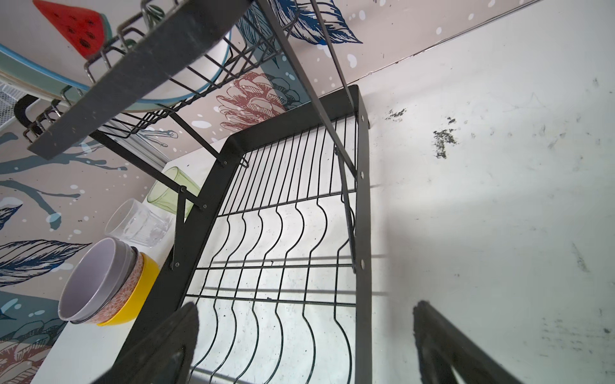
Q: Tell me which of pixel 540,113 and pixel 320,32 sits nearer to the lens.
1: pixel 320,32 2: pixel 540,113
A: 2
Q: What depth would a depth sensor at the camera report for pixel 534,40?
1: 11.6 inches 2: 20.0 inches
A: 1
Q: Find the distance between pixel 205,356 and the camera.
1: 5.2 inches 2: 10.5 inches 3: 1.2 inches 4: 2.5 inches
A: 2
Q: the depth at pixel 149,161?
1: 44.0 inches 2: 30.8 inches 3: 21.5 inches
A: 2
